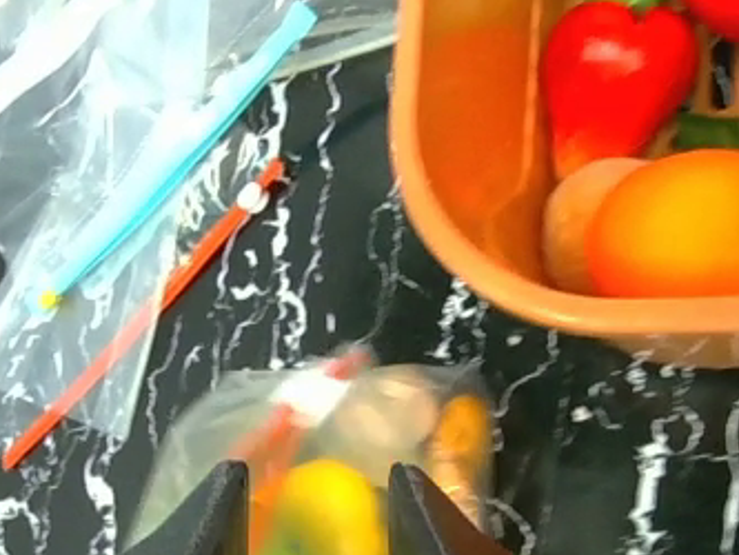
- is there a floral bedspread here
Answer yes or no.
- No
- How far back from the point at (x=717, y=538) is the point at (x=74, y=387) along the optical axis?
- 17.6cm
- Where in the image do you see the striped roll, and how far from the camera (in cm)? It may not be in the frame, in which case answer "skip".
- skip
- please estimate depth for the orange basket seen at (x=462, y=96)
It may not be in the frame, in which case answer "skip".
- 31.9cm
